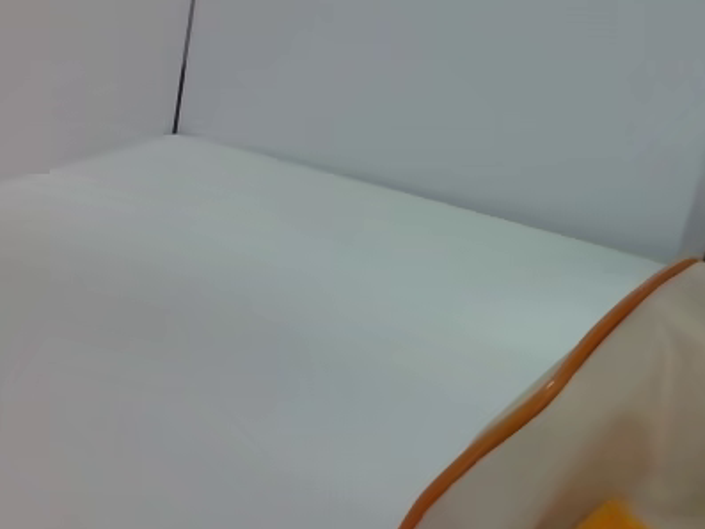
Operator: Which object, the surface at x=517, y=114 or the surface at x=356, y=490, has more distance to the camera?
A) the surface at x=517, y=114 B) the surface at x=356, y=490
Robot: A
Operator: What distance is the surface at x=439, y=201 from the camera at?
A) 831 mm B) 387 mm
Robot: A
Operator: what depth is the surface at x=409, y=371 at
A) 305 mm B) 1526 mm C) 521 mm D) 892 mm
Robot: C
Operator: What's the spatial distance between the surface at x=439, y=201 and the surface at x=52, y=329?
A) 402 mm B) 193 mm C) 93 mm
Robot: A
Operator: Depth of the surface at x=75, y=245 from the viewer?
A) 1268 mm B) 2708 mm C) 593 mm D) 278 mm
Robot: C
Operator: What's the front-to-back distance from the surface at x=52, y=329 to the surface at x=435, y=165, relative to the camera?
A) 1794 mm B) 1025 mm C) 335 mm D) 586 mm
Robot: C
